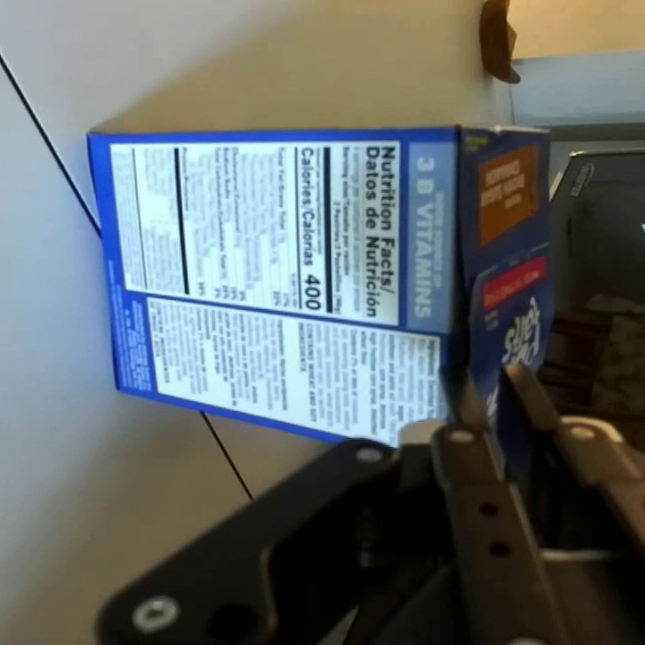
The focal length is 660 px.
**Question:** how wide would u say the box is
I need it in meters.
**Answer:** 0.092

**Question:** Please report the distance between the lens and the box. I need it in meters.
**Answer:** 0.197

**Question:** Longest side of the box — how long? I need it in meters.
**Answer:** 0.155

